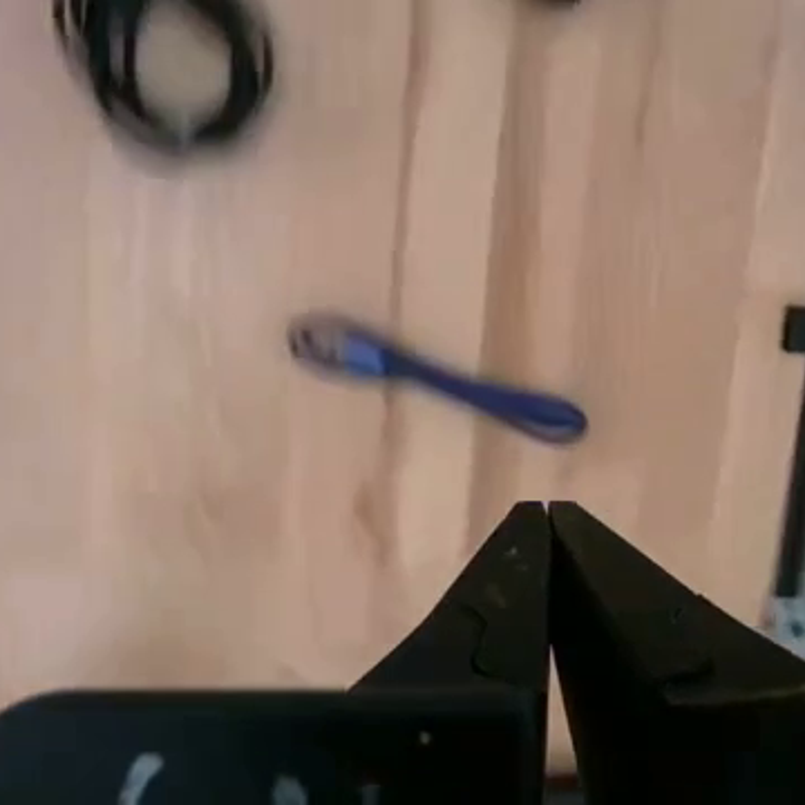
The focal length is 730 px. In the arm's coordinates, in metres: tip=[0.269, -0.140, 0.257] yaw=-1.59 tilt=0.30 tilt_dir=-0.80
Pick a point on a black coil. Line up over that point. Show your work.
Black coil: at (171, 57)
Spot straight below the gripper: (389, 378)
Gap right in the picture ≈ -0.095 m
Gap up in the picture ≈ 0.147 m
Picture right, in the arm's axes = (cos(yaw), sin(yaw)) = (cos(-1.59), sin(-1.59)) = (-0.019, -1.000)
Picture up, in the arm's axes = (-sin(yaw), cos(yaw)) = (1.000, -0.019)
Move = gap right × picture right + gap up × picture up = -0.095 × (-0.019, -1.000) + 0.147 × (1.000, -0.019) = (0.149, 0.092) m
New position = tip + move = (0.269, -0.140) + (0.149, 0.092) = (0.418, -0.048) m
Distance to move = √(0.149² + 0.092²) = 0.175 m
Lined up before moving (within 0.02 m)? 0.175 ≥ 0.02, so no
